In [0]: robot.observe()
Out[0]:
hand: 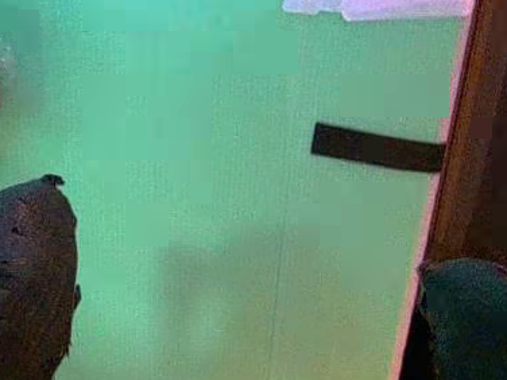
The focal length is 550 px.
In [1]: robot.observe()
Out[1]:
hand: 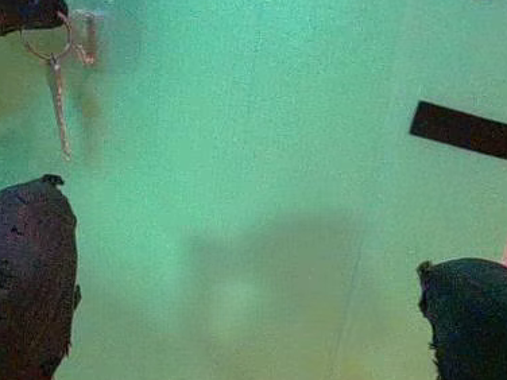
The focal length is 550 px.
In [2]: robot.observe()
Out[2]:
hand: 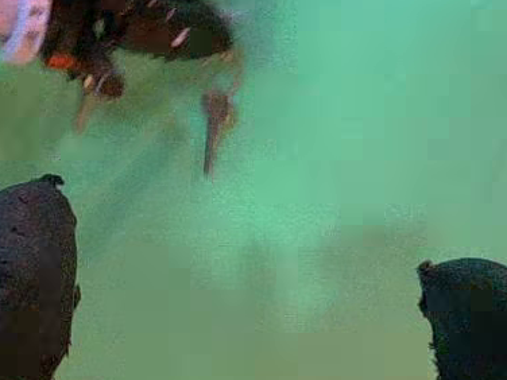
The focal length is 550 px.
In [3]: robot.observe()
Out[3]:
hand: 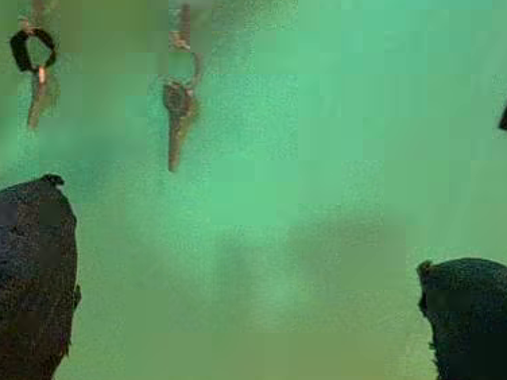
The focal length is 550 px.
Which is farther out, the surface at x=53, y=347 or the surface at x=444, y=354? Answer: The surface at x=444, y=354
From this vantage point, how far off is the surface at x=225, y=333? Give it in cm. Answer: About 34.5 centimeters
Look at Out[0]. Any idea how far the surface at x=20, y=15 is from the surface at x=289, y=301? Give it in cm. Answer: About 21.3 centimeters
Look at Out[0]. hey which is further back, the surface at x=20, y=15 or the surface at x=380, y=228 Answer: The surface at x=380, y=228
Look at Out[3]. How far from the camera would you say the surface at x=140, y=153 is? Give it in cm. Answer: About 31.1 centimeters
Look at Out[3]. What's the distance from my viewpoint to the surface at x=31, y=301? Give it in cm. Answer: About 6.8 centimeters
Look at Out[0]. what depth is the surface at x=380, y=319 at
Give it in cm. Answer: About 32.5 centimeters
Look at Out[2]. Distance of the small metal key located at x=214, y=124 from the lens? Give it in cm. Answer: About 31.4 centimeters
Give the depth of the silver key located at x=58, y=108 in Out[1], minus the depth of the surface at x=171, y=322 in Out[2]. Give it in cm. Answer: -8.3 centimeters
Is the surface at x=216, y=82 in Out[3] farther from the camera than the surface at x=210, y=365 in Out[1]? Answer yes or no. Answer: No
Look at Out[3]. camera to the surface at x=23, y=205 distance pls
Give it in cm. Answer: About 8.2 centimeters
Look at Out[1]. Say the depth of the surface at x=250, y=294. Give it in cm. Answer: About 31.9 centimeters
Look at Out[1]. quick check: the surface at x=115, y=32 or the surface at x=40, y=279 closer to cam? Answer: The surface at x=40, y=279
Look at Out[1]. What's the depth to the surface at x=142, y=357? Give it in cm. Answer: About 33.9 centimeters
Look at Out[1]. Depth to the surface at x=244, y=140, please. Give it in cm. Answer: About 29.0 centimeters
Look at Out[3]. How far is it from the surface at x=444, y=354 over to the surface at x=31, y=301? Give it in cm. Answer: About 6.9 centimeters
